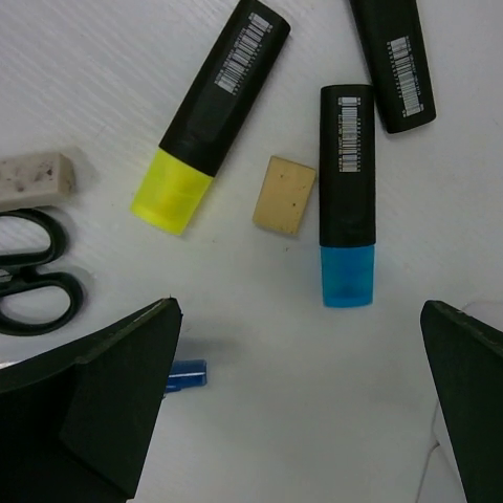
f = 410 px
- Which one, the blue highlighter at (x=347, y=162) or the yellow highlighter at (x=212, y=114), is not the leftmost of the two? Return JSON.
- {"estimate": "the blue highlighter"}
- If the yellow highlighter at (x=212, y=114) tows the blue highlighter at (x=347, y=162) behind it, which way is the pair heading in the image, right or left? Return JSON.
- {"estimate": "left"}
